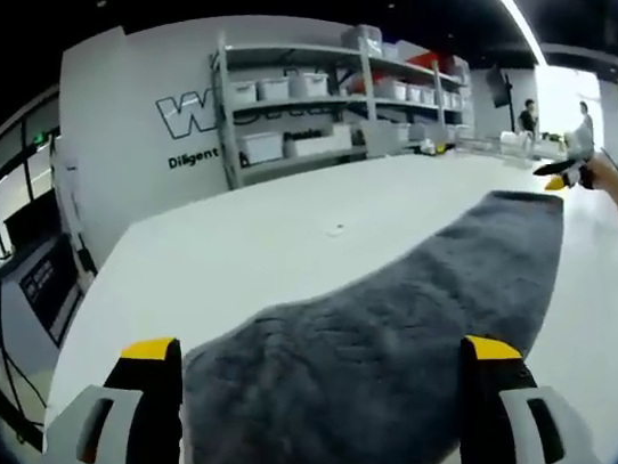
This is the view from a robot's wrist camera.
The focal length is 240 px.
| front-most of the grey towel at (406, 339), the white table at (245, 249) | The grey towel. |
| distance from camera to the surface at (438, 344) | 15.0 cm. |
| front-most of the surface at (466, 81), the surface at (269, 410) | The surface at (269, 410). |
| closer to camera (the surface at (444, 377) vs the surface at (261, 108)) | The surface at (444, 377). |
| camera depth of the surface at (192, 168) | 221.8 cm. |
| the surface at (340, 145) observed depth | 252.7 cm. |
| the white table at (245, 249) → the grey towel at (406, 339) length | 28.1 cm. |
